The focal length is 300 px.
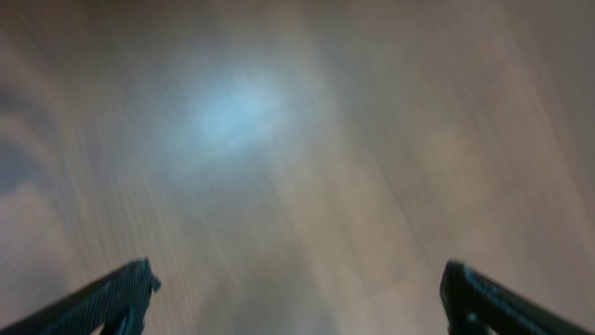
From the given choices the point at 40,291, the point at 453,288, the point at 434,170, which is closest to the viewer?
the point at 453,288

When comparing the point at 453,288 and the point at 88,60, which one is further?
the point at 88,60

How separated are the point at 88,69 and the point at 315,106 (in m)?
0.251

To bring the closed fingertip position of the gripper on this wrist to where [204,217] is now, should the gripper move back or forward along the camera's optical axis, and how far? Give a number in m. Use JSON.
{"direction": "forward", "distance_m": 0.231}

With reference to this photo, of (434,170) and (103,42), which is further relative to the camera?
(434,170)

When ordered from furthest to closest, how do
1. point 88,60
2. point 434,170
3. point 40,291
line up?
1. point 434,170
2. point 88,60
3. point 40,291

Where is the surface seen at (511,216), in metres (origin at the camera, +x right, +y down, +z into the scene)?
(0.282, 0.063, 0.393)

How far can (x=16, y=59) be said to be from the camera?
0.310 metres

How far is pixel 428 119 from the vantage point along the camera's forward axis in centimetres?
38.6

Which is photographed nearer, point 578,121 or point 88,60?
point 88,60

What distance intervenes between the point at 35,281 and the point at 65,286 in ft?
0.089

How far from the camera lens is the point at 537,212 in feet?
1.316

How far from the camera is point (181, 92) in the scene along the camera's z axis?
1.100ft

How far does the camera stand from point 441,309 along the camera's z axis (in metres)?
0.363

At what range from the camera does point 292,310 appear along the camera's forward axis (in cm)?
33.2

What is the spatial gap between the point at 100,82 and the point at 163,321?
26.1 cm

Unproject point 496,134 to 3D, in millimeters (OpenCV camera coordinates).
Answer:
(267, -45, 402)

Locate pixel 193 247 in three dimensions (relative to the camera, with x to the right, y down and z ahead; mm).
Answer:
(-111, 84, 321)

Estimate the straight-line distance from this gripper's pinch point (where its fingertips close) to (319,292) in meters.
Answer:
0.267

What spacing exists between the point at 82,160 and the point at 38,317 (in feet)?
1.006

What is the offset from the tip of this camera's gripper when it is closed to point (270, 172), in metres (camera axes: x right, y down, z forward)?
(-0.031, -0.029, 0.248)

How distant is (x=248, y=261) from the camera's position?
12.97 inches

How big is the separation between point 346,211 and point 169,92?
0.241 meters

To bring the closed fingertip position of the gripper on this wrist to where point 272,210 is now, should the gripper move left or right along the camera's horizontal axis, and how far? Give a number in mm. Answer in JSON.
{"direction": "left", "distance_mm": 27}

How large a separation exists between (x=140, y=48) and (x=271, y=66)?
0.479 ft

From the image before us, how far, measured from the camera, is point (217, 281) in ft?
1.056

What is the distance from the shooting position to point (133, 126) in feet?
1.060
